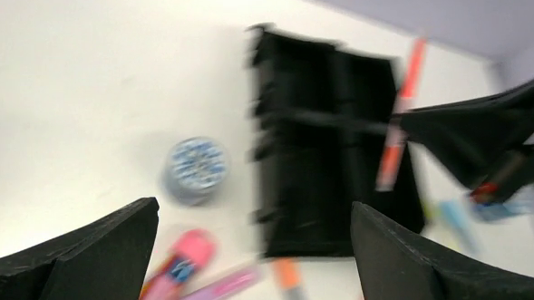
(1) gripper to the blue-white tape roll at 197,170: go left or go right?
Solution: left
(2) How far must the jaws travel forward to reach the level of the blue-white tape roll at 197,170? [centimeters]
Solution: around 17 centimeters
